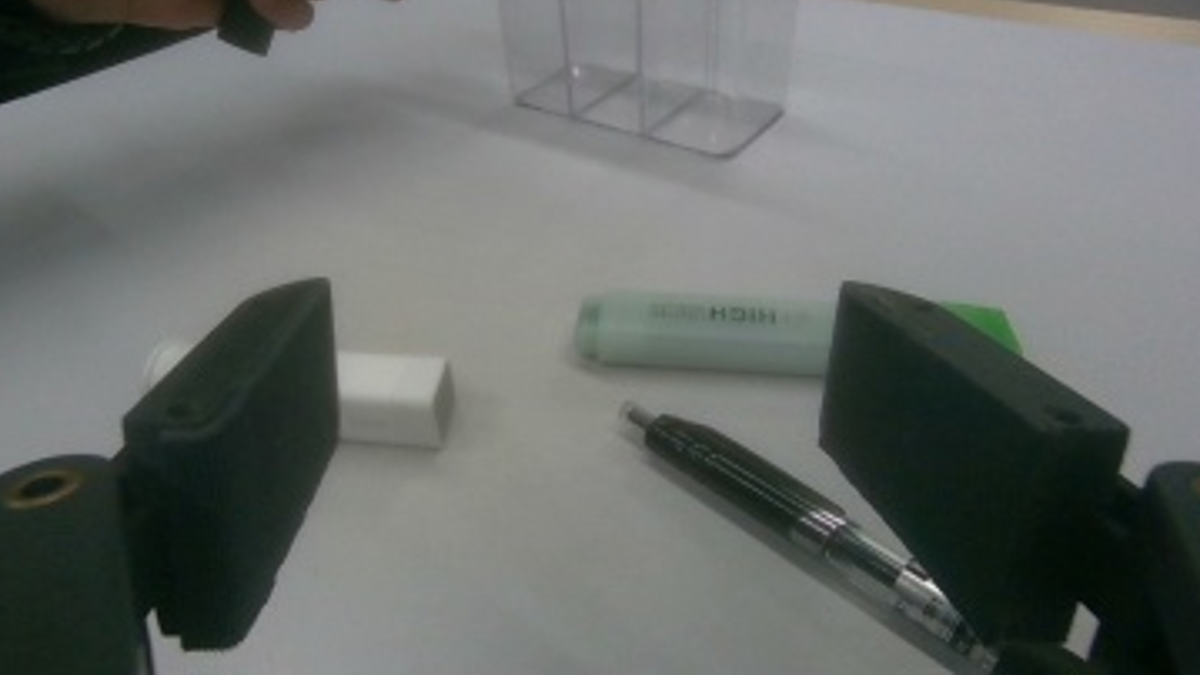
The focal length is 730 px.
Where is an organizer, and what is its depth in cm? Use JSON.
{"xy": [643, 25], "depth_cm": 29.9}
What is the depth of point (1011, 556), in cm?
6.8
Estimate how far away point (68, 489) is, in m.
0.062
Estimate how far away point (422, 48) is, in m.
0.463
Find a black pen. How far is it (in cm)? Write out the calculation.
Location: (777, 502)
Endpoints: (801, 547), (830, 503)
Size in the image = √((830 - 801)² + (547 - 503)²) = 53 px
Actual size ≈ 1.2 cm
Distance from the camera = focal length × actual size / size in the image = 730 × 1.2 / 53 = 16.5 cm
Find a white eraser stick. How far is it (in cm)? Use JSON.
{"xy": [392, 395], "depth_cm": 20.0}
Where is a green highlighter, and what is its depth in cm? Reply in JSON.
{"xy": [710, 332], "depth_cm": 21.4}
